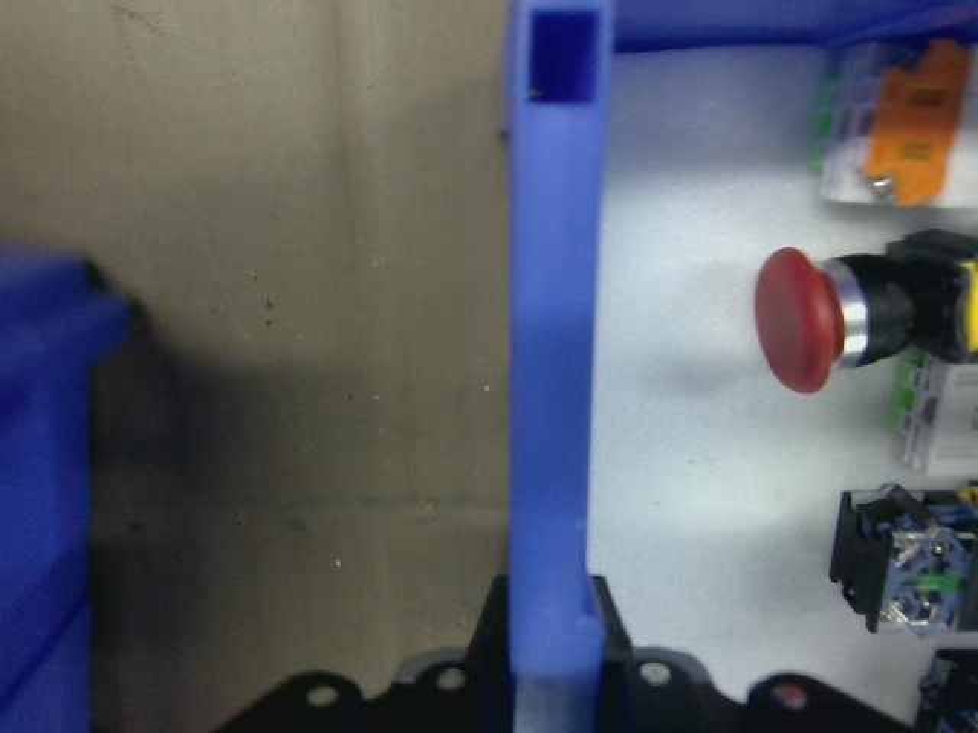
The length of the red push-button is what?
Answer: 1.8 inches
